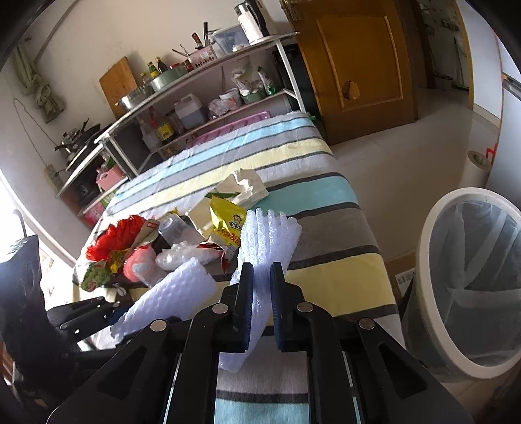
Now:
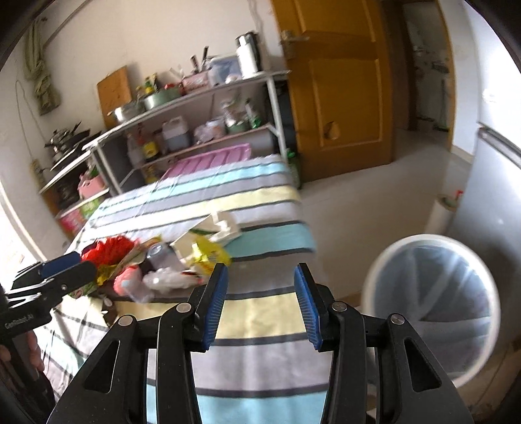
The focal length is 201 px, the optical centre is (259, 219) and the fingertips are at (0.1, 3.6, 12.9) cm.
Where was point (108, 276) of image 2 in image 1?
[121, 262]
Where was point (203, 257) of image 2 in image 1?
[222, 224]
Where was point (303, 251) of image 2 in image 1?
[346, 206]
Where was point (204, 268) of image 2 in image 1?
[225, 236]
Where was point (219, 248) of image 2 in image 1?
[243, 212]
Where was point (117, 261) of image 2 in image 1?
[130, 244]
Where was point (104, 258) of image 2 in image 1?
[116, 243]
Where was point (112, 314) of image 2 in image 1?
[127, 304]
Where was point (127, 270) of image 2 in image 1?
[137, 252]
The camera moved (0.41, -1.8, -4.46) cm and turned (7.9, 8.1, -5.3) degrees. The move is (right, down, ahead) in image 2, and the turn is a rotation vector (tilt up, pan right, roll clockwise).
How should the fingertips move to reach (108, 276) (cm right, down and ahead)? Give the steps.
Same point in image 1: (121, 262)
Lens distortion: too large to triangulate
Estimated depth ≈ 23.3 cm
Right of the camera ≈ -22.8 cm
Down from the camera ≈ 8.6 cm
From the fingertips = (right, down, depth) − fingertips = (-22.8, 8.6, 23.3) − (0.1, 3.6, 12.9) = (-22.9, 5.0, 10.4) cm
Would the fingertips close on that exact spot? no
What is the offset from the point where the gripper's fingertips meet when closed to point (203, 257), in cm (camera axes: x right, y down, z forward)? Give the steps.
Same point in image 1: (222, 224)
Lens distortion: too large to triangulate
Estimated depth ≈ 20.7 cm
Right of the camera ≈ -6.0 cm
Down from the camera ≈ 4.1 cm
From the fingertips = (right, down, depth) − fingertips = (-6.0, 4.1, 20.7) − (0.1, 3.6, 12.9) = (-6.1, 0.5, 7.8) cm
Would the fingertips close on that exact spot? no
